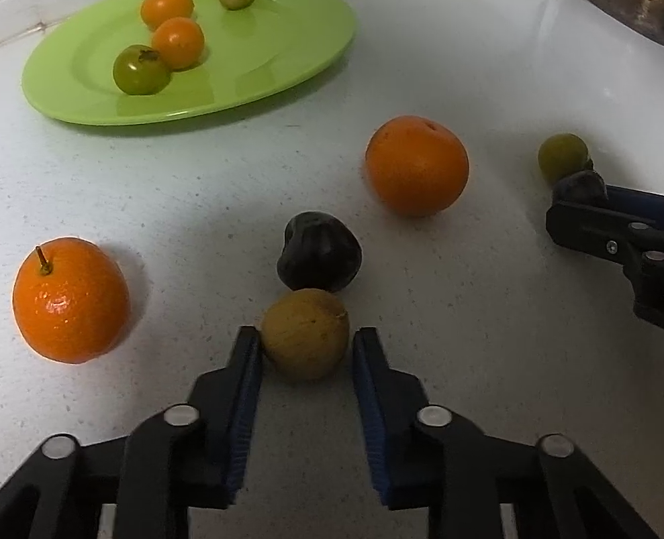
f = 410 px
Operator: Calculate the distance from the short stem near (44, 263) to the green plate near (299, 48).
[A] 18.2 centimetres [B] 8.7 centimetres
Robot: A
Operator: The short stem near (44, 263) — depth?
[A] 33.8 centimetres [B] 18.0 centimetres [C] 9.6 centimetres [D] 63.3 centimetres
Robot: C
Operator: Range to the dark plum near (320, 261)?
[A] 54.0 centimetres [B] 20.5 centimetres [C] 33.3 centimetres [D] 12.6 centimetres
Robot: D
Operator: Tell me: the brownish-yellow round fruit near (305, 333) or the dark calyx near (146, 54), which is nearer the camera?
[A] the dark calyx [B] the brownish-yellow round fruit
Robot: B
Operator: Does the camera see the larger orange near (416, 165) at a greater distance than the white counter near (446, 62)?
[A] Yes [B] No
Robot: B
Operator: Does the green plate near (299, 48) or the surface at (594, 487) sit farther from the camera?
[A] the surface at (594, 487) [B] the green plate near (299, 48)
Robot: B
